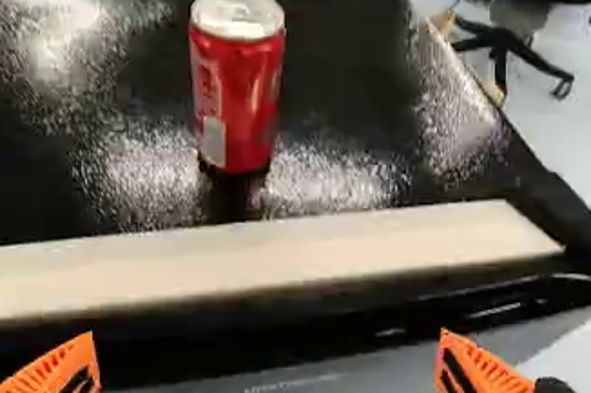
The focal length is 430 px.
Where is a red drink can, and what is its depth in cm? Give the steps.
Position in the image: (236, 89)
Endpoints: (193, 82), (280, 82)
Size in pixels = 280 − 193 = 87 px
Actual size ≈ 5.7 cm
Distance = focal length × actual size ÷ size in pixels = 430 × 5.7 ÷ 87 = 28.2 cm
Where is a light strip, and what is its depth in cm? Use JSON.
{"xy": [211, 268], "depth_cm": 27.5}
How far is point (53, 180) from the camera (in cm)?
31.3
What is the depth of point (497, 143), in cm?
36.9
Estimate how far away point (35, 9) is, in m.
0.448
